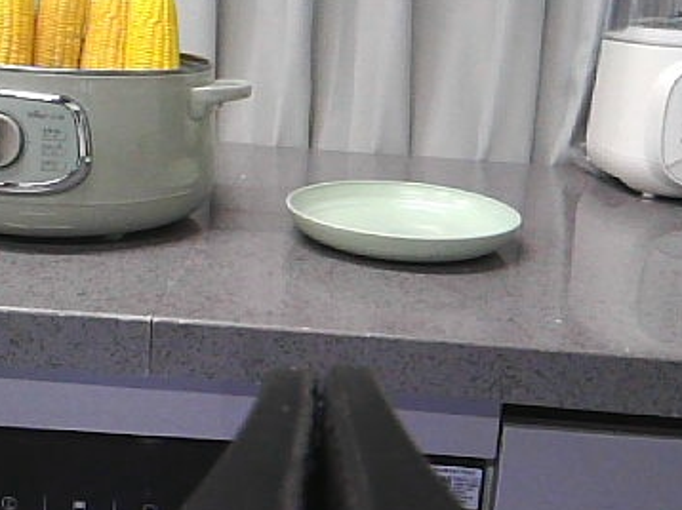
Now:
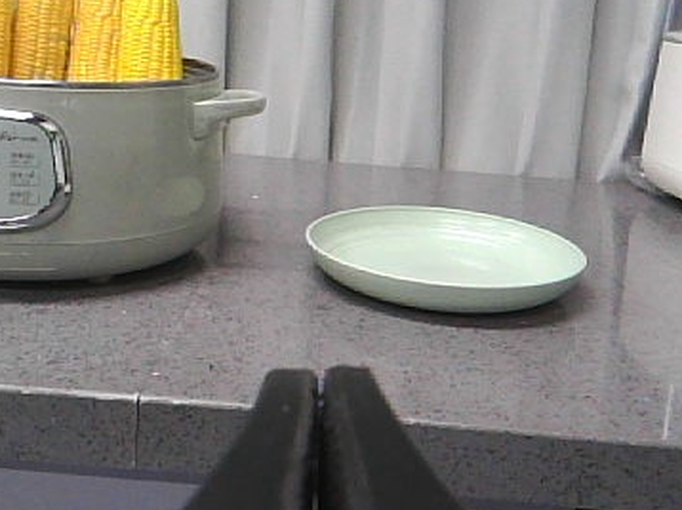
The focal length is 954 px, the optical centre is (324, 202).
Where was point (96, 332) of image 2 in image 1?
[113, 275]
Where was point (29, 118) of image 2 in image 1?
[56, 100]
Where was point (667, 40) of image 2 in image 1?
[605, 39]
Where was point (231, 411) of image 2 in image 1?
[226, 329]
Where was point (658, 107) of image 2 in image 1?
[598, 97]
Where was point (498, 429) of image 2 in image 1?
[436, 340]
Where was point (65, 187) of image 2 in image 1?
[86, 158]
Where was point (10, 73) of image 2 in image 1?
[33, 65]
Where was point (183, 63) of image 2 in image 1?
[181, 57]
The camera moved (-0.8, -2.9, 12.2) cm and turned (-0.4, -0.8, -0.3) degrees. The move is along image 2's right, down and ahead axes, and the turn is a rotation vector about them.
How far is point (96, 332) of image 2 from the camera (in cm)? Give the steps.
In image 1: (113, 275)
Lens distortion: small
With the camera's turn undone = (113, 275) rotated by (0.4, 0.8, 0.3) degrees = (127, 267)
Shift in y = 267 − 332 = -65 px
Pixels from centre = 267 − 202 = 65 px
Depth = (focal length × move down − pixels from centre × move ahead) ÷ shift = (954 × (-2.9) − 65 × 12.2) ÷ (-65) = (-2766.6 − 793) ÷ (-65) = -3559.6 ÷ (-65) = 54.8 cm
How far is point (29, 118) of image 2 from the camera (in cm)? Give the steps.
In image 1: (56, 100)
Lens distortion: small
With the camera's turn undone = (56, 100) rotated by (0.4, 0.8, 0.3) degrees = (71, 92)
Shift in x = 71 − 29 = 42 px
Pixels from centre = 71 − 324 = -253 px
Depth = (focal length × move right − pixels from centre × move ahead) ÷ shift = (954 × (-0.8) − (-253) × 12.2) ÷ 42 = (-763.2 − (-3086.6)) ÷ 42 = 2323.4 ÷ 42 = 55.3 cm
